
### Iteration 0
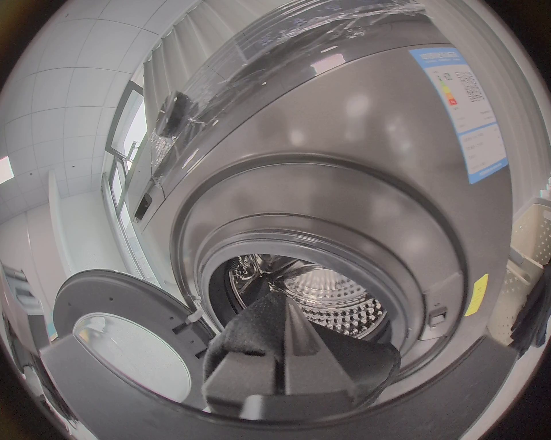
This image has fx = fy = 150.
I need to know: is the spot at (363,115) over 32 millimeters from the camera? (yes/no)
Yes.
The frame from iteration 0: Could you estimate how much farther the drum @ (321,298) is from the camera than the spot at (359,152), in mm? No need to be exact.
Roughly 364 millimeters.
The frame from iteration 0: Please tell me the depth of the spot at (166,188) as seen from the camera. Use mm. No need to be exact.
Roughly 173 millimeters.

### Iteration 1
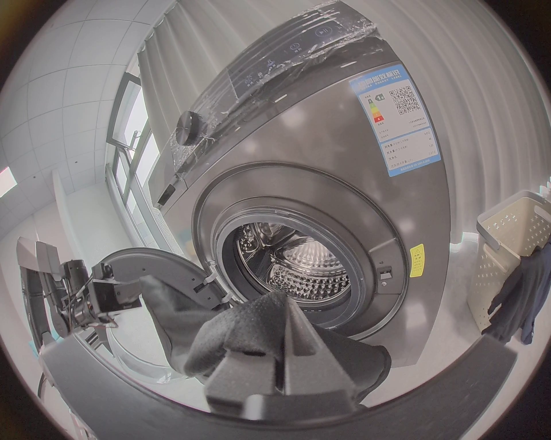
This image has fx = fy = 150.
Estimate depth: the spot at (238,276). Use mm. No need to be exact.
Roughly 378 millimeters.
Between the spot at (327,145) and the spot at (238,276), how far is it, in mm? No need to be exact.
Roughly 365 millimeters.

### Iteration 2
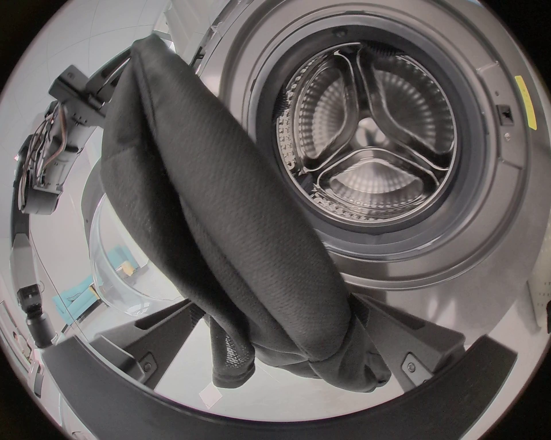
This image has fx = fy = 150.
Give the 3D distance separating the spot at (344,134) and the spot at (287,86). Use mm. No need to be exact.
Roughly 243 millimeters.
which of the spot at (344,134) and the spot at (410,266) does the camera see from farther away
The spot at (344,134).
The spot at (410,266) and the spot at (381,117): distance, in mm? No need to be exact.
Roughly 348 millimeters.
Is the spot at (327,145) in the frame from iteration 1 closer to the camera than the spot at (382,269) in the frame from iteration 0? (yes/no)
No.
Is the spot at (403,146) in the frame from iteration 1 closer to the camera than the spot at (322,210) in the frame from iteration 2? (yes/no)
Yes.
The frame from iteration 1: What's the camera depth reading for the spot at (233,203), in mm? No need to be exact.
Roughly 246 millimeters.
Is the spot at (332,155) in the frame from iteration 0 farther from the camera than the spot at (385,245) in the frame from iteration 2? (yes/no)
No.
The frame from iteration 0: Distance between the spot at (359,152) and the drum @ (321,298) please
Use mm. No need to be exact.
Roughly 485 millimeters.
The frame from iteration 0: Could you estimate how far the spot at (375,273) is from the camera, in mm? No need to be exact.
Roughly 106 millimeters.
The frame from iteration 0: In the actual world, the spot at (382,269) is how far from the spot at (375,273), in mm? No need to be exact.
Roughly 7 millimeters.
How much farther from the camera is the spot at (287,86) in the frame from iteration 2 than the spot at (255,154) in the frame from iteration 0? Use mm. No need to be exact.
79 millimeters.
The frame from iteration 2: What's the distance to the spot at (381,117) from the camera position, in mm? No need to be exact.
Roughly 275 millimeters.
